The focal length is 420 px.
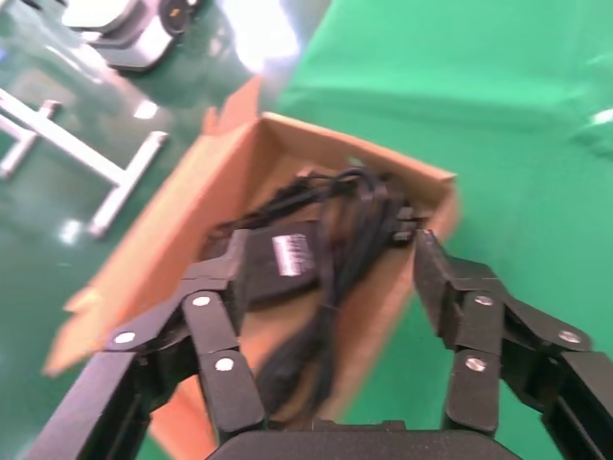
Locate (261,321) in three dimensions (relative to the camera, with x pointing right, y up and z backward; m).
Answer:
(-0.034, -0.069, -0.316)

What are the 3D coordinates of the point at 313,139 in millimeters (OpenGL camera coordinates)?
(6, 70, -325)

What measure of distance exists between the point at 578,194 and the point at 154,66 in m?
1.94

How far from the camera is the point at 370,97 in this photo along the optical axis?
0.37 metres

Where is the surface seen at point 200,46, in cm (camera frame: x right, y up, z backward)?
(-45.3, 78.6, -178.8)

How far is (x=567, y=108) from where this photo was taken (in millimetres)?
296

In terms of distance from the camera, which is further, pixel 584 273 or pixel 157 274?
pixel 157 274

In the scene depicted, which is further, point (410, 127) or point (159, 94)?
point (159, 94)

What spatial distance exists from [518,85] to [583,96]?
0.147 ft

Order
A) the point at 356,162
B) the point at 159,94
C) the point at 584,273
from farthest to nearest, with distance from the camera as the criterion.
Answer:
the point at 159,94 → the point at 356,162 → the point at 584,273

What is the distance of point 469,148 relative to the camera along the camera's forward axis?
316mm

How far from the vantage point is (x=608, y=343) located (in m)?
0.23

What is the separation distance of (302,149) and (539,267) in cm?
19.8

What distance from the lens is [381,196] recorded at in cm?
28.4

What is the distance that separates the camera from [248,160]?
35.0 cm

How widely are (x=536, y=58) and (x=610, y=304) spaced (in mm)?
194

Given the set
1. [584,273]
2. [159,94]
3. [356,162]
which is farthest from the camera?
[159,94]

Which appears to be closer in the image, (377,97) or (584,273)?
(584,273)

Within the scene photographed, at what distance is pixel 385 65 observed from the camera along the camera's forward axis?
1.246 ft

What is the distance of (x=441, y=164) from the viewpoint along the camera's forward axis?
32.1cm

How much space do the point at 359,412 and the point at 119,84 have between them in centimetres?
199.5

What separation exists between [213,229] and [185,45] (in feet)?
5.77

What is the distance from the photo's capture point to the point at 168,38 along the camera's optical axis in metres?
1.86
